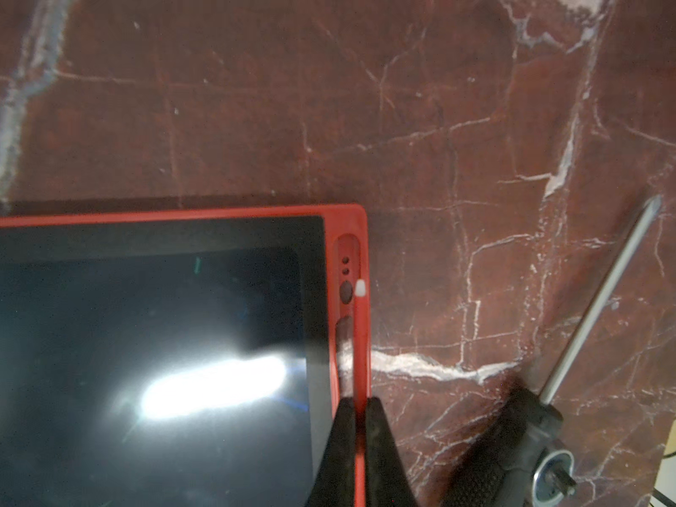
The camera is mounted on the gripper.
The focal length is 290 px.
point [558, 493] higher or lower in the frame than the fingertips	Lower.
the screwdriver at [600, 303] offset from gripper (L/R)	Right: 108 millimetres.
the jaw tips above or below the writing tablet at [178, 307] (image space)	Below.
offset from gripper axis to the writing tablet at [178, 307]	Left: 61 millimetres, up: 29 millimetres.
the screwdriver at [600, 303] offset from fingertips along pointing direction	43 millimetres.
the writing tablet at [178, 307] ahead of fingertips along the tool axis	14 millimetres.
